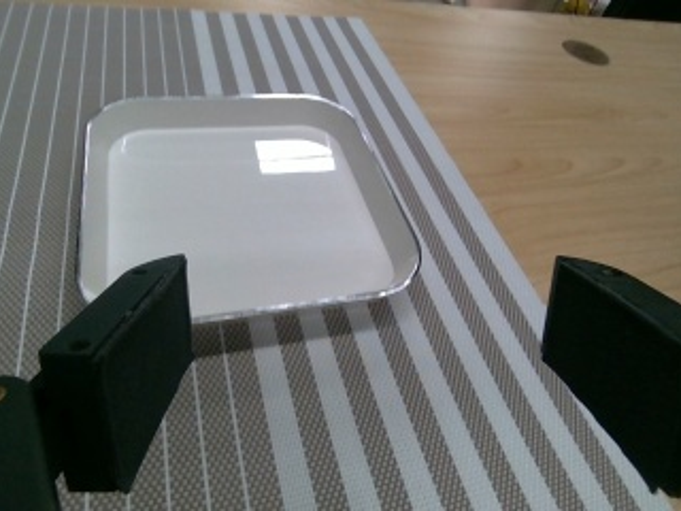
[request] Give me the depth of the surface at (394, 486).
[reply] 17.2 centimetres
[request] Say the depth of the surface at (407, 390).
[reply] 19.7 centimetres
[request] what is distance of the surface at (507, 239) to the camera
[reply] 26.9 centimetres
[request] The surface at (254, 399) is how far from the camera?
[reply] 18.2 centimetres
